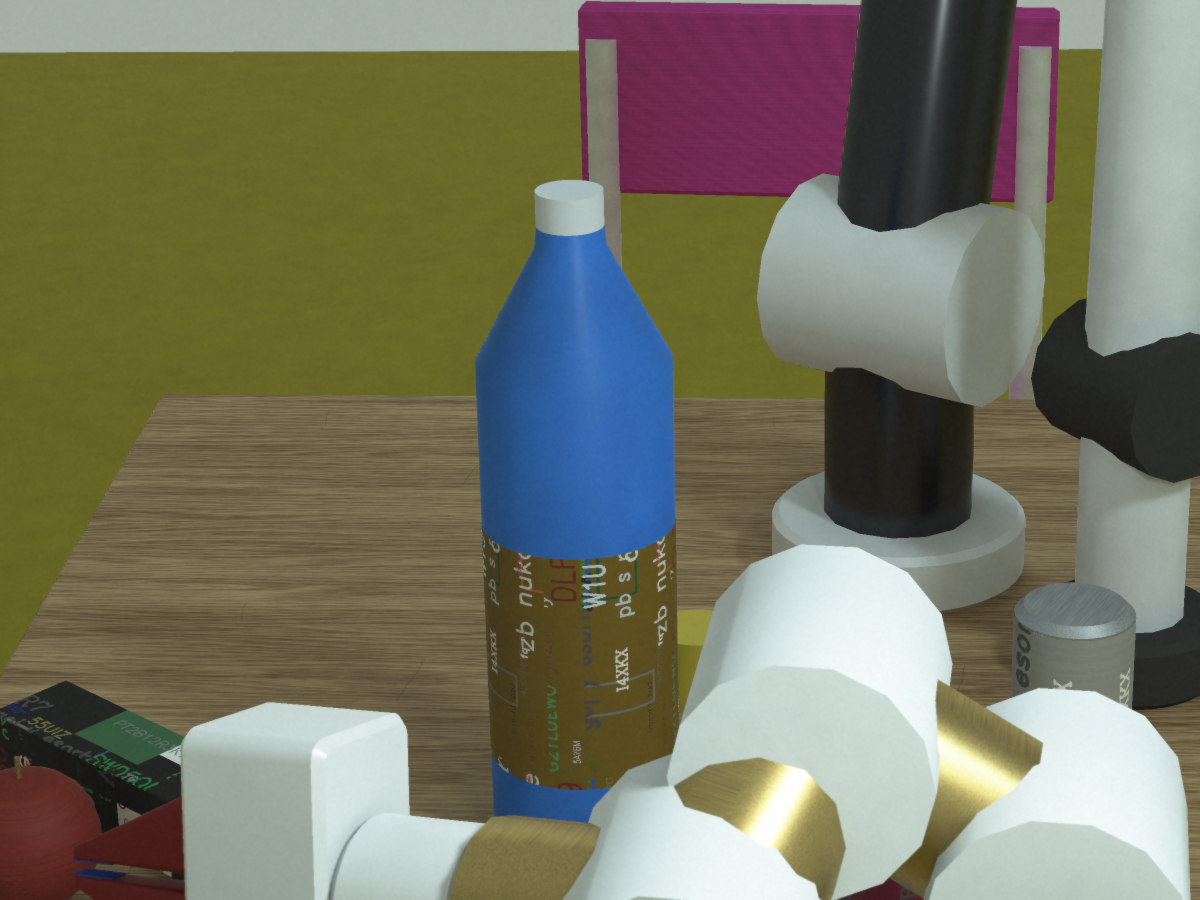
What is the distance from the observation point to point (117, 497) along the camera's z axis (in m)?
1.806

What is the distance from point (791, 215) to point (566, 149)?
3.613m

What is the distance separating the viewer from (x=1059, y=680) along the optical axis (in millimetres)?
1314

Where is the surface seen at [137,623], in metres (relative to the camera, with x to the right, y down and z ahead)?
(-0.251, 0.094, 1.644)

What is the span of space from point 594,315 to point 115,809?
33.2 centimetres

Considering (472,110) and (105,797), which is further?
(472,110)

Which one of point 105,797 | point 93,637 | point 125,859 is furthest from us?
point 93,637

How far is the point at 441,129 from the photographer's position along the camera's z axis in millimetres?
5333

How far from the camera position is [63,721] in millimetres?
1448

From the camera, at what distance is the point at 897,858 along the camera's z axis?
0.954 metres

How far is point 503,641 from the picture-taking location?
4.485 ft

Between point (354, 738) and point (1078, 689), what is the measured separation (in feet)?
1.415

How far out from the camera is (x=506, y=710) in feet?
4.528

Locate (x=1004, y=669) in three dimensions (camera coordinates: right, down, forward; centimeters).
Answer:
(20.9, 11.4, 156.8)

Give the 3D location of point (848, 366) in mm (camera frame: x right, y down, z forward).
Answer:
(133, -45, 1615)

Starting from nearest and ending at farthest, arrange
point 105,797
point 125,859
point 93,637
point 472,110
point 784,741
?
1. point 784,741
2. point 125,859
3. point 105,797
4. point 93,637
5. point 472,110

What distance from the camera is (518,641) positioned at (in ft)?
4.457

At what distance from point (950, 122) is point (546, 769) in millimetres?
423

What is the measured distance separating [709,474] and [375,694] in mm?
335

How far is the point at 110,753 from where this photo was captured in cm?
141.7

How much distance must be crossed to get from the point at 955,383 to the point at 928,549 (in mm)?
100

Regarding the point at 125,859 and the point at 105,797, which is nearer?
the point at 125,859

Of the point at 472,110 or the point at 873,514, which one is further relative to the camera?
the point at 472,110
